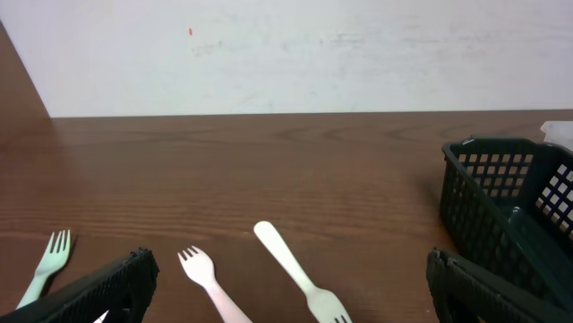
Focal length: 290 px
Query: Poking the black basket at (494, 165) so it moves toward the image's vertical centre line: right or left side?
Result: Right.
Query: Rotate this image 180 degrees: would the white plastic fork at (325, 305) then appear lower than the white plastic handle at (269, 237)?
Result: No.
